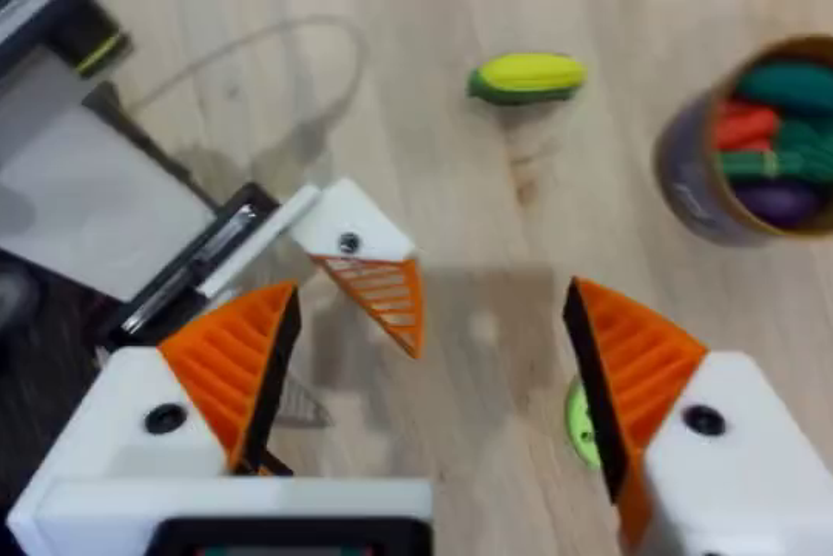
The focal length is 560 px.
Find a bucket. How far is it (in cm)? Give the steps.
Pixel: (698, 192)
Edges: (771, 44), (791, 237)
Apparent size = sqrt((791 - 771)^2 + (237 - 44)^2) = 194 px
True size ≈ 13.6 cm
Distance from the camera = focal length * true size / apparent size = 560 * 13.6 / 194 = 39.3 cm
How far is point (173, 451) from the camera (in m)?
0.111
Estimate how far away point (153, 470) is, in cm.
10.7
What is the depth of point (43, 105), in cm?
17.5
